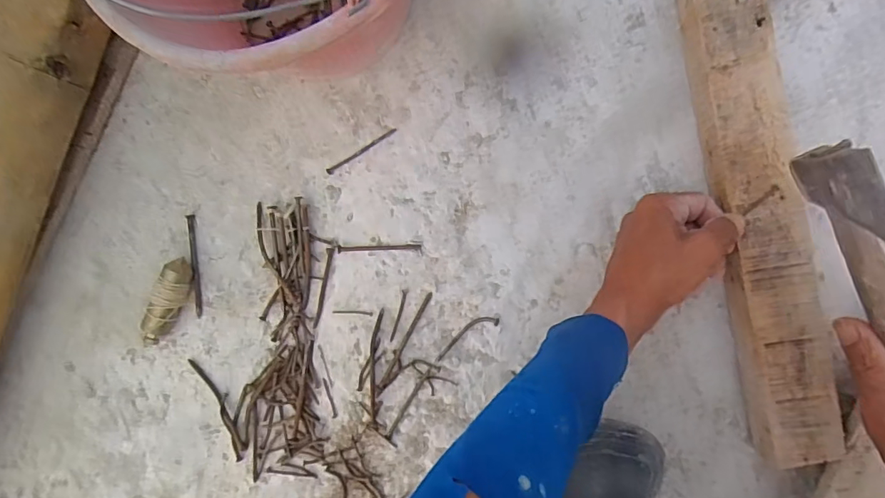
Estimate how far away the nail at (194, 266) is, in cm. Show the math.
Opposite edges: (190, 213), (199, 318)
Physical size ≈ 9.8 cm
Apparent size = √((199 - 190)² + (318 - 213)²) = 105 px
Focal length ≈ 500 px
Depth = focal length · physical size / apparent size = 500 · 9.8 / 105 = 46.7 cm
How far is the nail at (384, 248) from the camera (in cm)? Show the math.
Opposite edges: (336, 249), (422, 247)
Physical size ≈ 7.7 cm
Apparent size = √((422 - 336)² + (249 - 247)²) = 86 px
Depth = focal length · physical size / apparent size = 500 · 7.7 / 86 = 44.8 cm
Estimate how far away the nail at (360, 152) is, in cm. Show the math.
Opposite edges: (326, 173), (397, 129)
Physical size ≈ 7.6 cm
Apparent size = √((397 - 326)² + (173 - 129)²) = 84 px
Depth = focal length · physical size / apparent size = 500 · 7.6 / 84 = 45.2 cm
